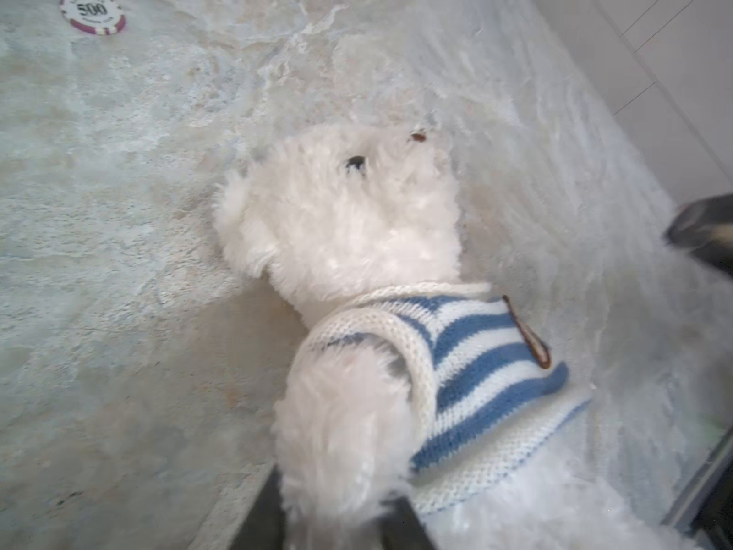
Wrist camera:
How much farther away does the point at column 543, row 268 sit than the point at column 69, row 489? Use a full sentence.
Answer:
The distance from the camera to the point at column 543, row 268 exceeds that to the point at column 69, row 489 by 21.5 cm.
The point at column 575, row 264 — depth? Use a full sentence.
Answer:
The scene depth at the point at column 575, row 264 is 36.0 cm.
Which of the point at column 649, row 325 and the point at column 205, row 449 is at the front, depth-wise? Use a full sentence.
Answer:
Looking at the point at column 649, row 325 and the point at column 205, row 449, what sits nearer the lens is the point at column 205, row 449.
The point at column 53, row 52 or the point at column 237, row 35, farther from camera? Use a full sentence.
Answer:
Of the pair the point at column 53, row 52 and the point at column 237, row 35, the one farther out is the point at column 237, row 35.
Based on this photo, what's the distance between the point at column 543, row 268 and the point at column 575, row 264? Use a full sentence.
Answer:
The actual distance between the point at column 543, row 268 and the point at column 575, row 264 is close to 5.5 cm.
